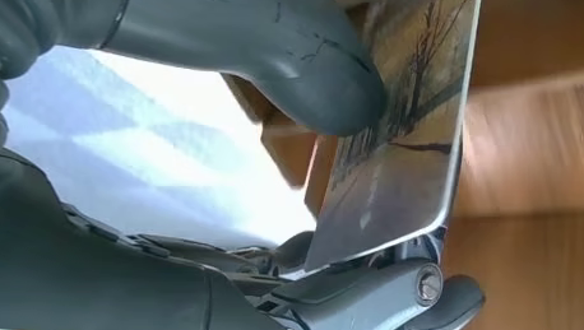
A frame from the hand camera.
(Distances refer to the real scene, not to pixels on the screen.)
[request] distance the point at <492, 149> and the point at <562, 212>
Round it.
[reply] The estimated distance from the point at <562, 212> to the point at <492, 149> is 4 cm.
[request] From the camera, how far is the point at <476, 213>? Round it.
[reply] Looking through the camera, the point at <476, 213> is about 23 cm away.
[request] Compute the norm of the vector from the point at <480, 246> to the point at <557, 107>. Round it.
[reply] The distance of the point at <480, 246> from the point at <557, 107> is about 7 cm.
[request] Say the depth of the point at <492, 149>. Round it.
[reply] The point at <492, 149> appears at a camera distance of 20 cm.
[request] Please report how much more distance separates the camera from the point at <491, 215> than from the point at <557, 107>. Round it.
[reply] Relative to the point at <557, 107>, the point at <491, 215> is further back by 5 cm.
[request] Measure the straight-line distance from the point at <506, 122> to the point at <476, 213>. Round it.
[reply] The real-world distance between the point at <506, 122> and the point at <476, 213> is approximately 5 cm.
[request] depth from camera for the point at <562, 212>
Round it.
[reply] The point at <562, 212> sits 21 cm from the camera.
